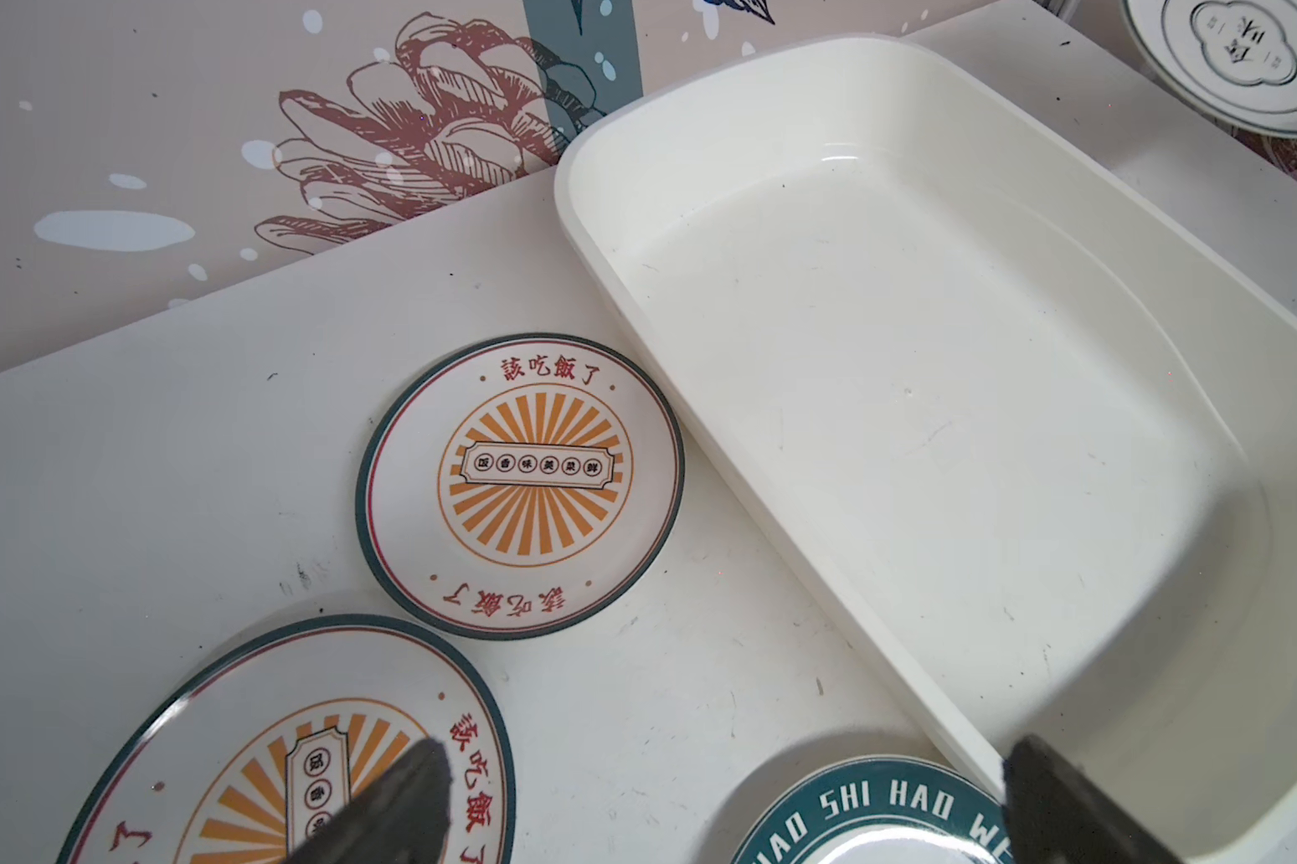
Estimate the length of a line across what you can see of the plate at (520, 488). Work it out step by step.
Physical size: about 17.9 cm
Edge pixels: (437, 364), (600, 608)
Apparent size = sqrt((600 - 437)^2 + (608 - 364)^2) = 293 px
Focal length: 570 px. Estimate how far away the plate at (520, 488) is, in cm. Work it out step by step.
Depth = focal length * physical size / apparent size = 570 * 17.9 / 293 = 34.8 cm
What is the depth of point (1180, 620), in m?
0.329
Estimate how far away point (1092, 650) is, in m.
0.318
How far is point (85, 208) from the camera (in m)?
0.324
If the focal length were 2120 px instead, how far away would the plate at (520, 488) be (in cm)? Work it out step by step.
Depth = focal length * physical size / apparent size = 2120 * 17.9 / 293 = 129.5 cm
